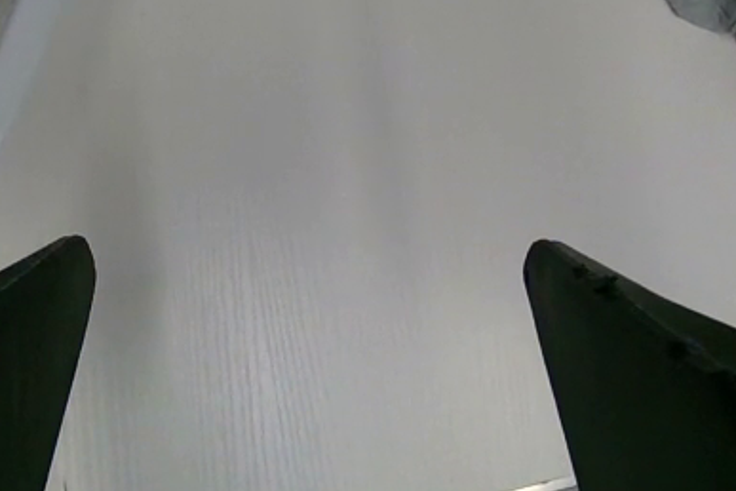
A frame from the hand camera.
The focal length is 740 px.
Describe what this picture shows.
Two dark gripper fingers reach in from the left and right over a pale, mostly bare surface with faint grain lines, with a bit of something grey at the top right.

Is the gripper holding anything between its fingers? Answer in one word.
No

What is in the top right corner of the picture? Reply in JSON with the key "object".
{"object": "part of something grey, possibly cloth"}

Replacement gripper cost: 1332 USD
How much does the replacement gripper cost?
The replacement gripper costs 1332 USD.

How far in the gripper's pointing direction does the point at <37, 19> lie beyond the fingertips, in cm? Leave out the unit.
11.3

